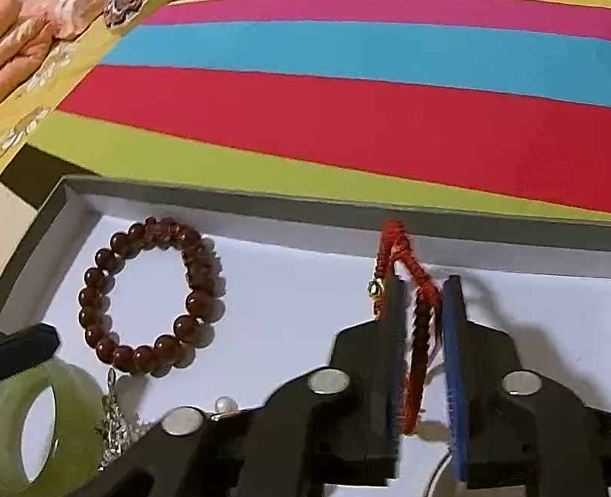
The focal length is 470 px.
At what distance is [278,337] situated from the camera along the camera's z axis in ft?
0.582

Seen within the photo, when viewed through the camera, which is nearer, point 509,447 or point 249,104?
point 509,447

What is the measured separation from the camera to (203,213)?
0.688 ft

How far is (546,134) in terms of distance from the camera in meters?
0.191

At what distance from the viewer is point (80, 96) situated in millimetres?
394

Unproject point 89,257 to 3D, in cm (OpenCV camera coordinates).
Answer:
(-12.3, 0.9, 24.6)

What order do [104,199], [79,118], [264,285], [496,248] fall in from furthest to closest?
[79,118] > [104,199] > [264,285] > [496,248]

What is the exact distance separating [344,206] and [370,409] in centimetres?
10.3

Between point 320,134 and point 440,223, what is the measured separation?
108 mm

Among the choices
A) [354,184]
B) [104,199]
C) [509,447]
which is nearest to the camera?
[509,447]

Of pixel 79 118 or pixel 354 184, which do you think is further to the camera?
pixel 79 118

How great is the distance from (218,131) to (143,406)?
0.166 meters

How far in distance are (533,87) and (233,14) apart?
0.921ft

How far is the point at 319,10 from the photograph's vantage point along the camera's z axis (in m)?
0.329

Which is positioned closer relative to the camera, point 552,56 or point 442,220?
point 442,220

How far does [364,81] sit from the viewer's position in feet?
0.843

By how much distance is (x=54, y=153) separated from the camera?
34.7 cm

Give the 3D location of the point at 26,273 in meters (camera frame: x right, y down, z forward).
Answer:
(-0.159, 0.020, 0.231)

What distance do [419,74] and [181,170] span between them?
5.81 inches

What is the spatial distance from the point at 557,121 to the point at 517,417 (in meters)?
0.176

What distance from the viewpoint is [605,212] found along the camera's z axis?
0.159 meters

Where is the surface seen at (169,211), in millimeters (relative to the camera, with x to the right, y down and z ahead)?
(-66, -16, 221)

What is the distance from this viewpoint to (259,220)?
19.5 cm
